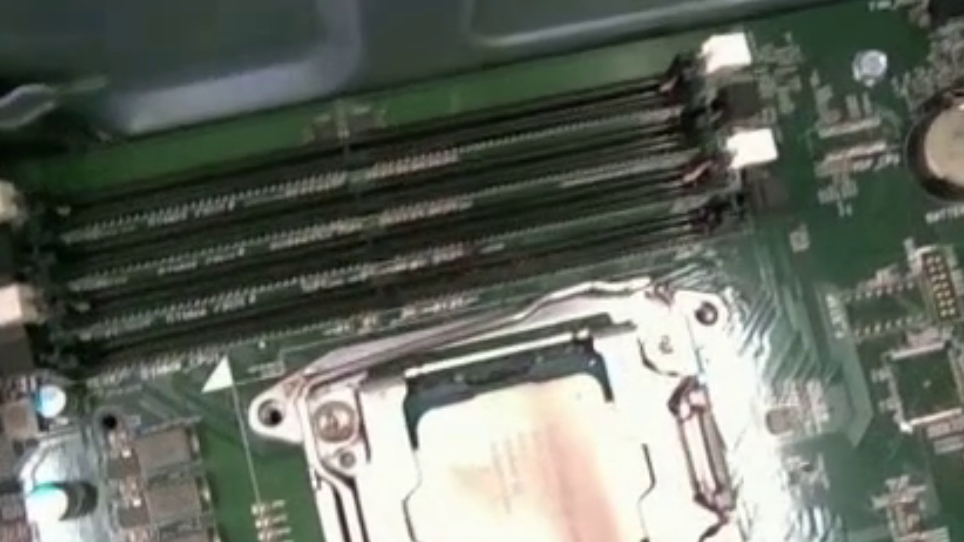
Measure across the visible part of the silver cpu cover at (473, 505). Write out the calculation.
Actual size ≈ 8.3 cm
Opposite edges: (327, 539), (722, 449)
Size in the image = √((722 − 327)² + (539 − 449)²) = 405 px
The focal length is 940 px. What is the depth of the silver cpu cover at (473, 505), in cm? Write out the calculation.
Depth = focal length × actual size ÷ size in the image = 940 × 8.3 ÷ 405 = 19.3 cm
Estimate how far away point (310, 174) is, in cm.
19.3
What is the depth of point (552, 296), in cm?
19.6
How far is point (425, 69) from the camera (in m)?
0.197
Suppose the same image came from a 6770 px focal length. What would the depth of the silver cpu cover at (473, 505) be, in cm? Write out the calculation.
Depth = focal length × actual size ÷ size in the image = 6770 × 8.3 ÷ 405 = 138.7 cm
